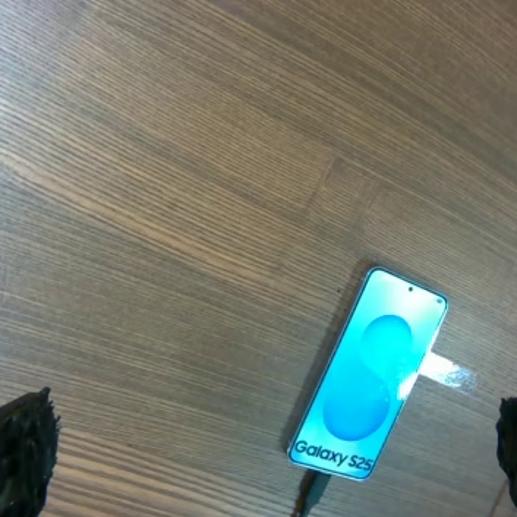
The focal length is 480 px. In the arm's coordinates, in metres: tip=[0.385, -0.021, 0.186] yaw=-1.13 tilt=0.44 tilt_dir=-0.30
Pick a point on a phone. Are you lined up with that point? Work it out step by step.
Phone: at (397, 314)
Spot straight below the gripper: (182, 266)
Offset right in the picture ≈ 0.145 m
Offset up in the picture ≈ -0.037 m
Picture right, in the arm's axes = (cos(yaw), sin(yaw)) = (cos(-1.13), sin(-1.13)) = (0.427, -0.904)
Picture up, in the arm's axes = (-sin(yaw), cos(yaw)) = (0.904, 0.427)
Move = offset right × picture right + offset up × picture up = 0.145 × (0.427, -0.904) + (-0.037) × (0.904, 0.427) = (0.028, -0.147) m
Target = tip + move = (0.385, -0.021) + (0.028, -0.147) = (0.413, -0.168) m
Length of the move = √(0.028² + (-0.147)²) = 0.150 m
Lined up (within 0.02 m)? 0.150 ≥ 0.02, so no
